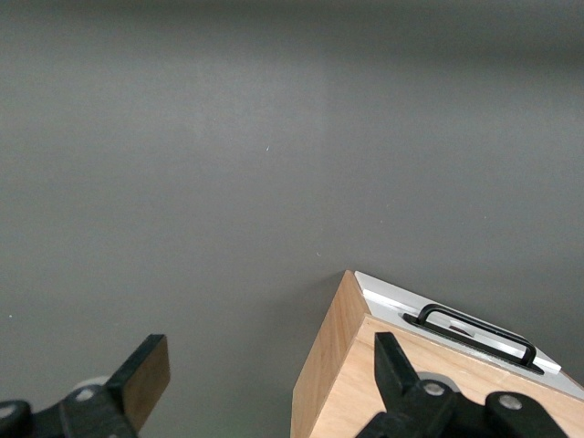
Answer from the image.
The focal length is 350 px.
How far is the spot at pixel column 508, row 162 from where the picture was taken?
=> about 596 millimeters
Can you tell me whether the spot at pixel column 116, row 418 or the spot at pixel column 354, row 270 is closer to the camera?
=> the spot at pixel column 116, row 418
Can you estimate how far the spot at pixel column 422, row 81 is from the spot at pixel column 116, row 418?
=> about 622 millimeters
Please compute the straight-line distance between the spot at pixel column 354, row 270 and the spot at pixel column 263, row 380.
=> about 274 millimeters
